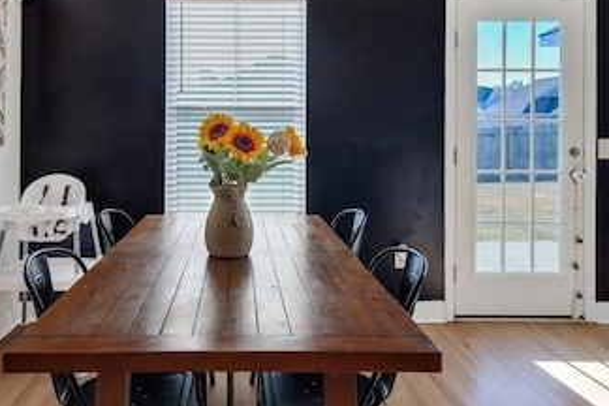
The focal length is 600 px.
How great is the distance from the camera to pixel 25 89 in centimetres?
366

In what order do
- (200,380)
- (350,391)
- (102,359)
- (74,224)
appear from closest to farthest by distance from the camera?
1. (102,359)
2. (350,391)
3. (200,380)
4. (74,224)

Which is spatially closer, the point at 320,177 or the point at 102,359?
the point at 102,359

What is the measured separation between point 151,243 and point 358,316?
3.56ft

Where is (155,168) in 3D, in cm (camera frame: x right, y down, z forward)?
(-97, -23, 380)

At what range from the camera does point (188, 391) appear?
1741mm

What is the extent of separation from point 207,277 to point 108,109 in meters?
2.32

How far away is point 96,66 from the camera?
3693 millimetres

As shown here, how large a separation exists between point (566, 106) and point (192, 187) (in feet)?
8.10

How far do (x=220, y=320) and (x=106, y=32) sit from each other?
9.38ft

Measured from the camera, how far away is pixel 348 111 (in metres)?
3.89

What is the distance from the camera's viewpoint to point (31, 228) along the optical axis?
313 cm

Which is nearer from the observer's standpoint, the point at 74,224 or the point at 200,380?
the point at 200,380

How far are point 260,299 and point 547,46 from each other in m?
3.18

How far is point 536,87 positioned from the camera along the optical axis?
3979mm

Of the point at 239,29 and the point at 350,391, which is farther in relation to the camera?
the point at 239,29

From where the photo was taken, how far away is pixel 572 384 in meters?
3.18

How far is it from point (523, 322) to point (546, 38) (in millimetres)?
1829

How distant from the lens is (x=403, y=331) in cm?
135

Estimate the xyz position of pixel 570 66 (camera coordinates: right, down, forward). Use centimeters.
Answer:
(170, -89, 398)

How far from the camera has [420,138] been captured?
3.95 meters

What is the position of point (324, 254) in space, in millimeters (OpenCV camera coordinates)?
(62, 174, 2130)

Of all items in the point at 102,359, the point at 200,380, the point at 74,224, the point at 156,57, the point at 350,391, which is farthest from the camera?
the point at 156,57
